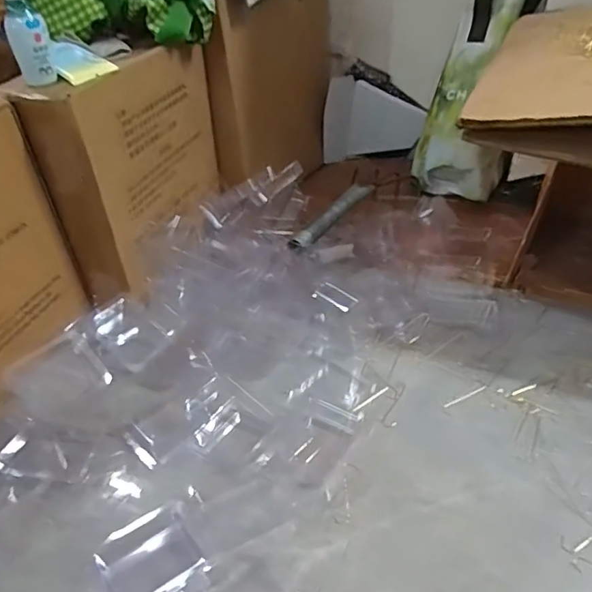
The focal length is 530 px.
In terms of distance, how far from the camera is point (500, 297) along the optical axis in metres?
0.670

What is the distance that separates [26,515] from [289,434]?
259 mm

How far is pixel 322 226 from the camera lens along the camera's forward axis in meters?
0.737

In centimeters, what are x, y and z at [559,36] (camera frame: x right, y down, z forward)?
(29.4, -28.7, 66.8)

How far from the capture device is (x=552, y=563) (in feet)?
1.312

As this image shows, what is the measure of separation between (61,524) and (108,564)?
69mm

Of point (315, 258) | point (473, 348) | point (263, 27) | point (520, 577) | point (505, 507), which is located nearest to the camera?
point (520, 577)

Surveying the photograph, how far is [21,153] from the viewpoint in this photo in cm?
55.8

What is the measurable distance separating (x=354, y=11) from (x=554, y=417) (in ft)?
2.684

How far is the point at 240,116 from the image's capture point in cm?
80.2

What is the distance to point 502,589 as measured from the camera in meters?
0.385

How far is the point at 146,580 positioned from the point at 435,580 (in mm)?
225

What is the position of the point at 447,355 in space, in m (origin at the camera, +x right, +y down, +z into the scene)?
(0.166, 0.069, 0.599)

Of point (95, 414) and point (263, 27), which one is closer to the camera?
point (95, 414)

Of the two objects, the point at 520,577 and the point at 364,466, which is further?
the point at 364,466

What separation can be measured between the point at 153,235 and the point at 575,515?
0.550 metres

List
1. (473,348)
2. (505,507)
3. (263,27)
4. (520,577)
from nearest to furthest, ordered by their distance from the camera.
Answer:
(520,577) < (505,507) < (473,348) < (263,27)

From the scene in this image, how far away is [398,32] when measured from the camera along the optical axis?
1.008 m

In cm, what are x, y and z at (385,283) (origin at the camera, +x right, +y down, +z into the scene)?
(10.8, -1.2, 67.5)

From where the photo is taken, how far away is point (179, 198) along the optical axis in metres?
0.751

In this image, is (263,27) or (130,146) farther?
(263,27)

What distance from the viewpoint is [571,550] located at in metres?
0.410

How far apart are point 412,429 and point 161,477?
0.244 m
